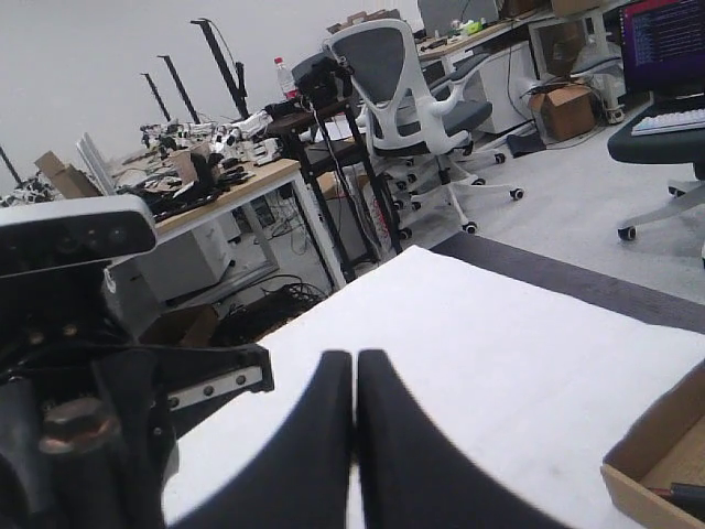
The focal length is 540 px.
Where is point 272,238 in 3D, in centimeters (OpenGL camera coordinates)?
(-52.4, 0.6, -347.0)

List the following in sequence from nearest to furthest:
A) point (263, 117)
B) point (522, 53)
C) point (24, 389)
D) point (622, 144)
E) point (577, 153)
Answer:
1. point (24, 389)
2. point (622, 144)
3. point (263, 117)
4. point (577, 153)
5. point (522, 53)

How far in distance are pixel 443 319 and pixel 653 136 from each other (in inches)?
54.99

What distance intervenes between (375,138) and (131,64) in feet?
8.116

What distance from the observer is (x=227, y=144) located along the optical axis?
2024mm

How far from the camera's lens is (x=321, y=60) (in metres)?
2.102

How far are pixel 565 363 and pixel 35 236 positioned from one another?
47.3 centimetres

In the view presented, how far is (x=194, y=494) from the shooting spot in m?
0.554

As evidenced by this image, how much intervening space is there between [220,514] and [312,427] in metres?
0.024

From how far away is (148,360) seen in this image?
8.66 inches

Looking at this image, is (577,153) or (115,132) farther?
(115,132)

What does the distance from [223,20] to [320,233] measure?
2.914 metres

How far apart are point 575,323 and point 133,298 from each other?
10.188ft

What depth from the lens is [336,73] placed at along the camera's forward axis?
2.123 meters

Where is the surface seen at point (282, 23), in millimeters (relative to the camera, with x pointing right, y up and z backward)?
(-580, 1752, -4406)

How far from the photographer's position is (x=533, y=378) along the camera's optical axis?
0.527 meters

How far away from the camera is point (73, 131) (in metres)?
4.103

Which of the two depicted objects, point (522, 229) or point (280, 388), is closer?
point (280, 388)

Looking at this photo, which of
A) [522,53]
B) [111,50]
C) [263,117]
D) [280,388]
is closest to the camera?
[280,388]

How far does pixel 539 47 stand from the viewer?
344.0 cm

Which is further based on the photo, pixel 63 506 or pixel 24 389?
pixel 24 389

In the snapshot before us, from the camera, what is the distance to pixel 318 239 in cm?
208.4

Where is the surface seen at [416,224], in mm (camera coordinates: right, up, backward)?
(338, 82, -2888)
